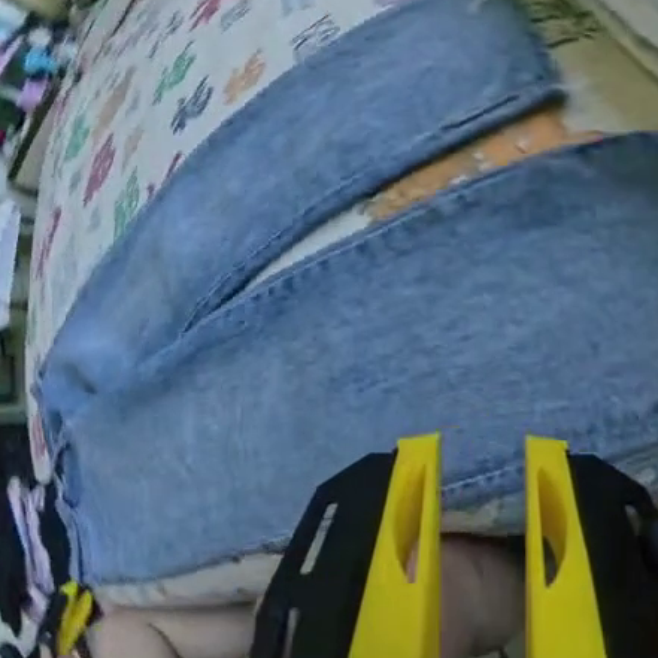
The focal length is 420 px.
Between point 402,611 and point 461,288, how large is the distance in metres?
0.202

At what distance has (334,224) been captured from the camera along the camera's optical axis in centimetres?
31.0

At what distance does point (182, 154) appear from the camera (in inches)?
18.96

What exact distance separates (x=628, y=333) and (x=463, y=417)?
103 mm

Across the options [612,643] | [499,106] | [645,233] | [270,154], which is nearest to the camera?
[612,643]

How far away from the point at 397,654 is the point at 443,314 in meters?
0.208

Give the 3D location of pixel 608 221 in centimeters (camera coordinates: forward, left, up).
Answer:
(19.1, -14.0, 6.6)

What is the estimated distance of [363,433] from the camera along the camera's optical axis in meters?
0.266

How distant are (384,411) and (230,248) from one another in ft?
0.692

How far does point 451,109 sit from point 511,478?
0.796 ft

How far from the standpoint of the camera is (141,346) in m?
0.457

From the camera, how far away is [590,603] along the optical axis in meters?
0.049

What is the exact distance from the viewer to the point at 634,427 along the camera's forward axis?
0.544 ft

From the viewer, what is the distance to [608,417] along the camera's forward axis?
0.175 m

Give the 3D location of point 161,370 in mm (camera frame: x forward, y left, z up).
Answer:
(405, 161, -32)

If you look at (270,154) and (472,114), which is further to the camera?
(270,154)

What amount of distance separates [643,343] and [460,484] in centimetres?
13.1

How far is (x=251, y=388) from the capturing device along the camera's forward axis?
0.337 m

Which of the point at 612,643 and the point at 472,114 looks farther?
the point at 472,114

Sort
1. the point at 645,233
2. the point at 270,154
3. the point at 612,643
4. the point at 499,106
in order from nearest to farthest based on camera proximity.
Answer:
the point at 612,643 < the point at 645,233 < the point at 499,106 < the point at 270,154

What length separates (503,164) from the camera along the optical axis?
0.772ft

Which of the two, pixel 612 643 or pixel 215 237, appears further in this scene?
pixel 215 237

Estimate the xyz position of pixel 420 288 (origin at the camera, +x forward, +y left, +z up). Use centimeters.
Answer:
(25.5, -5.3, 2.5)
